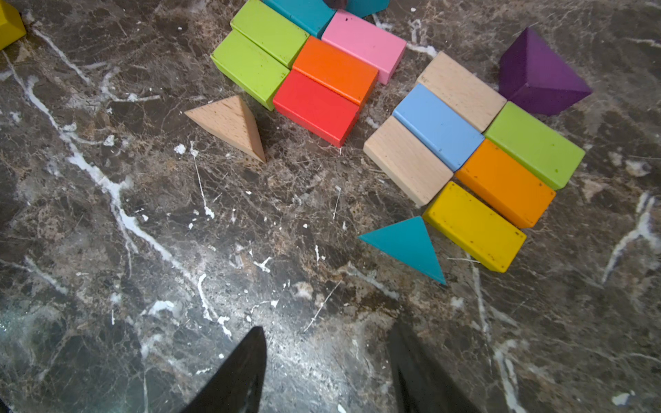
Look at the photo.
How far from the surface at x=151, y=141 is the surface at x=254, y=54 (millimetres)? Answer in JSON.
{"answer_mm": 109}
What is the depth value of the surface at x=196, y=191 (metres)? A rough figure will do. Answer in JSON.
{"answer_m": 0.18}
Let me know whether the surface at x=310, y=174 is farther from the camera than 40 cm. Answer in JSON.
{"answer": false}
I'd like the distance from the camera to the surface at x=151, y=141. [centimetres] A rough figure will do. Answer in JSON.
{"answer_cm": 19}
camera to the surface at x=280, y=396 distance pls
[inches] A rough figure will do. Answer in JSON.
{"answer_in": 6}
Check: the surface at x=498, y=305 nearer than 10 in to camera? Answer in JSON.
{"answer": true}
